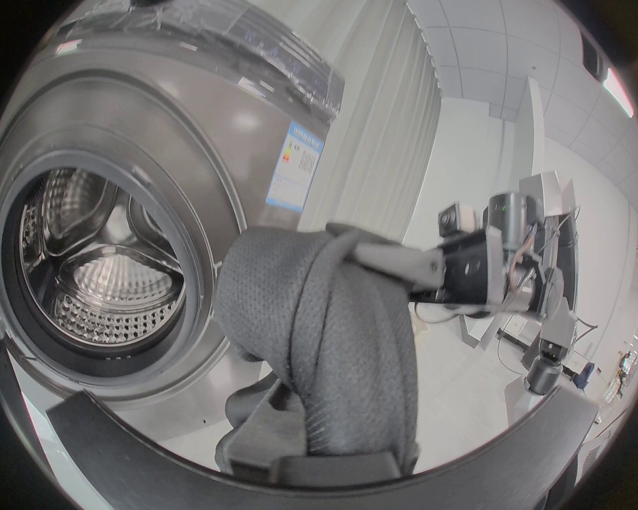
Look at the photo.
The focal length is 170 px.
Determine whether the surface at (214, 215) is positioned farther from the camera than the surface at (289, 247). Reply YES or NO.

YES

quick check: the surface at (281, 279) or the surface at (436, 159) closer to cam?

The surface at (281, 279)

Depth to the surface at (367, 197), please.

117.6 cm

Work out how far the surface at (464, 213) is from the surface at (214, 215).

25.5 cm

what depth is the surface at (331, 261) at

9.4 cm

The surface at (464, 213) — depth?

12.4 cm

